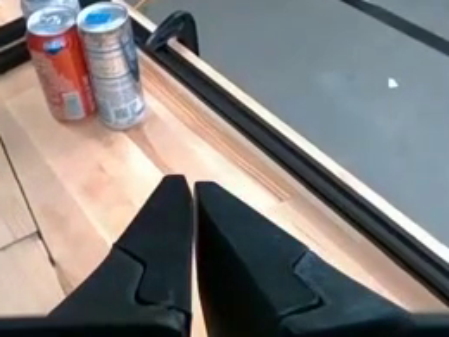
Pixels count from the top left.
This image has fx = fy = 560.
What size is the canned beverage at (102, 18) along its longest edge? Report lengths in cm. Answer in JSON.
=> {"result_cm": 14.2}
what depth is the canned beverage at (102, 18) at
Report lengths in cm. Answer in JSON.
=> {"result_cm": 55.3}
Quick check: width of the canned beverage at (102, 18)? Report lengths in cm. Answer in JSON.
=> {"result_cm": 4.9}
